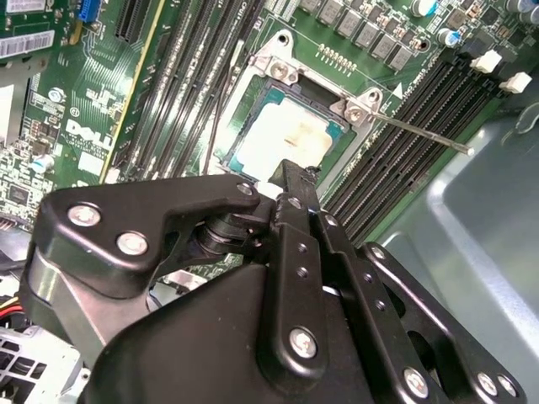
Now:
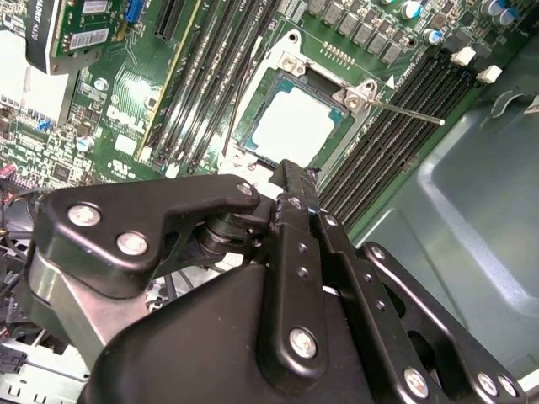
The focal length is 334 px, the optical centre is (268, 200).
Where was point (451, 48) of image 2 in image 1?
[473, 52]
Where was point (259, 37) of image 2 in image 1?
[241, 40]
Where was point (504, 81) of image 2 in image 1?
[532, 90]
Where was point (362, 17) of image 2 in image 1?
[366, 14]
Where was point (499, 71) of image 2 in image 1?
[528, 79]
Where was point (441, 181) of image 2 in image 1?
[453, 202]
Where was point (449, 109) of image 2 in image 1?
[465, 123]
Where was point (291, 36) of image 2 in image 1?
[281, 37]
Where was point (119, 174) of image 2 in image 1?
hidden
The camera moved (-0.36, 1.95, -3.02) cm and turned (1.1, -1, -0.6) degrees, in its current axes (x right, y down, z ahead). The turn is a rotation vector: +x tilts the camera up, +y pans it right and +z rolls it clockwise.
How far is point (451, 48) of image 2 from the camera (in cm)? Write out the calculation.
Match in image 1: (473, 52)
Lens distortion: small
Without the rotation = (473, 52) rotated by (-1.1, 1, 0.6) degrees = (481, 60)
Parallax in x = 481 − 451 = 30 px
Pixels from centre = 481 − 268 = 213 px
Depth = (focal length × move right − pixels from centre × move ahead) ÷ parallax = (334 × (-0.36) − 213 × (-3.02)) ÷ 30 = (-120.24 − (-643.26)) ÷ 30 = 523.02 ÷ 30 = 17.4 cm
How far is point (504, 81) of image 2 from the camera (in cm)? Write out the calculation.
Match in image 1: (532, 90)
Lens distortion: small
Without the rotation = (532, 90) rotated by (-1.1, 1, 0.6) degrees = (541, 98)
Parallax in x = 541 − 504 = 37 px
Pixels from centre = 541 − 268 = 273 px
Depth = (focal length × move right − pixels from centre × move ahead) ÷ parallax = (334 × (-0.36) − 273 × (-3.02)) ÷ 37 = (-120.24 − (-824.46)) ÷ 37 = 704.22 ÷ 37 = 19.0 cm
